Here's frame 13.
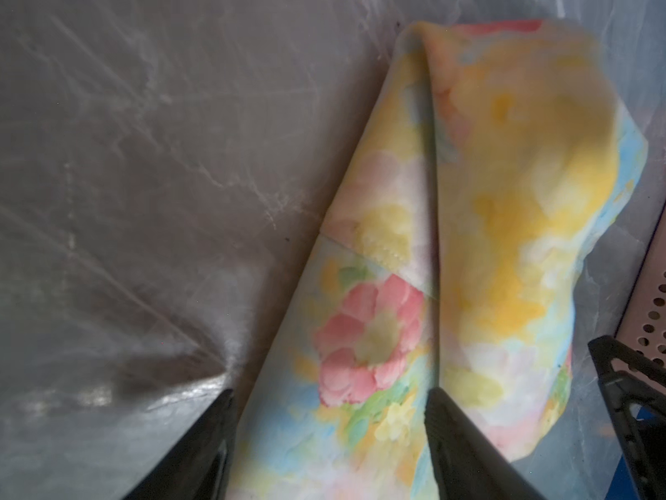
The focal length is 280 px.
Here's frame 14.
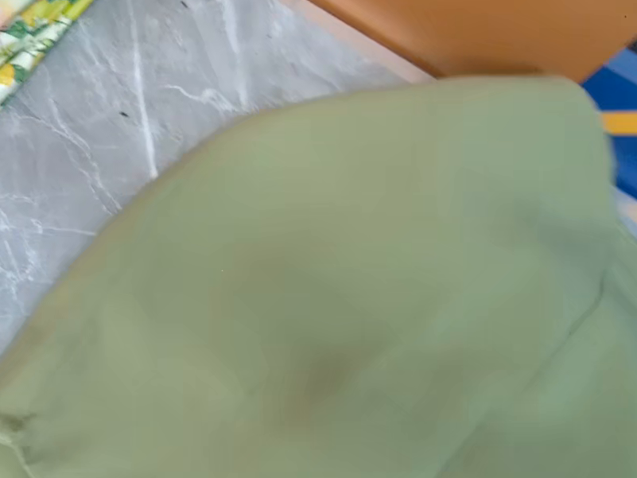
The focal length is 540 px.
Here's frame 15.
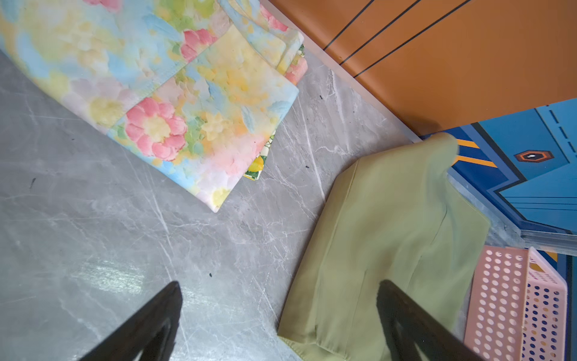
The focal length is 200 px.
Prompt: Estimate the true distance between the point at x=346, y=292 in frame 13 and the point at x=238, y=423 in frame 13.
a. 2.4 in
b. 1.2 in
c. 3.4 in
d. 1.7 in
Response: a

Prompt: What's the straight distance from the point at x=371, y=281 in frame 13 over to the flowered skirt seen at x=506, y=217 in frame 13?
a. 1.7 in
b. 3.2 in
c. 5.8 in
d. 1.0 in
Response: a

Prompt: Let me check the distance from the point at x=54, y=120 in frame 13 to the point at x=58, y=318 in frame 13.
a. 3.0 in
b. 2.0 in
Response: b

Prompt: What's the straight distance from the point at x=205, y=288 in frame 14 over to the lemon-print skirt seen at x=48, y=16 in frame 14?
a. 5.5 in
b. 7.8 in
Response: b

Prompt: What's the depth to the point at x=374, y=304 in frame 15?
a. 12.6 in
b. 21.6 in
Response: a

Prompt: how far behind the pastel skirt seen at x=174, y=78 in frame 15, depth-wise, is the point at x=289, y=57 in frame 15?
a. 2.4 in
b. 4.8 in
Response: a

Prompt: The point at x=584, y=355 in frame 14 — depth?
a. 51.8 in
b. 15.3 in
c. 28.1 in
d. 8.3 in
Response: b

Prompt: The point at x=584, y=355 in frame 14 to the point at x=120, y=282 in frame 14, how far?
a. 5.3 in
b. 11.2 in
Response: b

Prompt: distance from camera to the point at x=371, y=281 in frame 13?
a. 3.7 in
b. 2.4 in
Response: a

